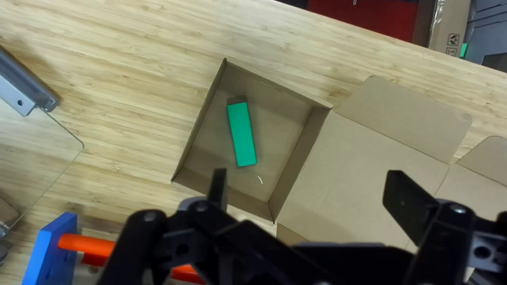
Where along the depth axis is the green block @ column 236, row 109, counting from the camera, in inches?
The camera is 16.0 in from the green block @ column 236, row 109.

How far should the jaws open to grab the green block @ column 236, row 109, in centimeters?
roughly 2.8 cm

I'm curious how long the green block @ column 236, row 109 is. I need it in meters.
around 0.090 m

